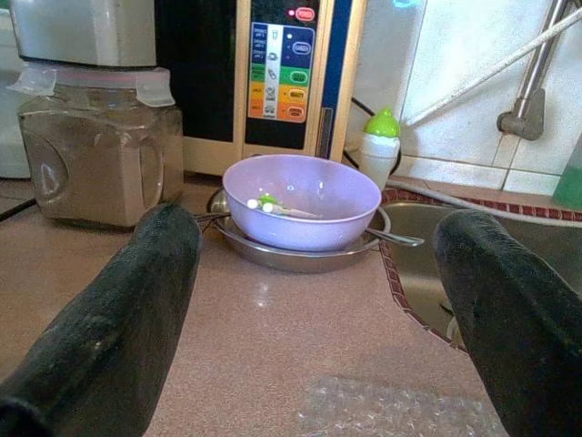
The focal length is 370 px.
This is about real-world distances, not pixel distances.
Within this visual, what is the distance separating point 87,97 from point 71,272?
13.9cm

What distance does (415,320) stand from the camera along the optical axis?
277 mm

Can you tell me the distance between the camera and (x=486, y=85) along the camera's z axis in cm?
54.3

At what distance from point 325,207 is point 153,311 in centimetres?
30.7

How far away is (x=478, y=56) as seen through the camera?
20.83 inches

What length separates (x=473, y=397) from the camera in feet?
0.716

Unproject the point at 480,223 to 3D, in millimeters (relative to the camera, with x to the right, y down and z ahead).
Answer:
(47, 1, 91)

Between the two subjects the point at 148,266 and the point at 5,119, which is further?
the point at 5,119

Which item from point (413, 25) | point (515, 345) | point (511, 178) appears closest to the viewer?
point (515, 345)

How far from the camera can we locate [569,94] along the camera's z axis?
0.542 m

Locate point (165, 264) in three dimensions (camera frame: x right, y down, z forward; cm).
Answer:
(-2.7, 0.9, 7.7)

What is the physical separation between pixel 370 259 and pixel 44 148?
0.998 feet

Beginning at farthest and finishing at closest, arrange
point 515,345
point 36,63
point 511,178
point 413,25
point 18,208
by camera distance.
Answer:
point 511,178 → point 413,25 → point 18,208 → point 36,63 → point 515,345

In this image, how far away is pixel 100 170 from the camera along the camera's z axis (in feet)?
1.024

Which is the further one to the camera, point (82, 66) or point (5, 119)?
point (5, 119)

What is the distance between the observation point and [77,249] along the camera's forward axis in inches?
12.27

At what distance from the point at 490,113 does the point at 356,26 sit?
0.983ft

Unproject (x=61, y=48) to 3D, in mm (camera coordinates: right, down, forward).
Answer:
(-176, -130, 276)

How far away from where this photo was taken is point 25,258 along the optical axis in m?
0.293

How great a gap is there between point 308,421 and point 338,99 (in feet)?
1.071

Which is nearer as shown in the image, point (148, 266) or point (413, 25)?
point (148, 266)

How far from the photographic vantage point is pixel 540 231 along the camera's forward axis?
0.526 meters

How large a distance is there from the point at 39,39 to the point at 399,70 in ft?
1.472
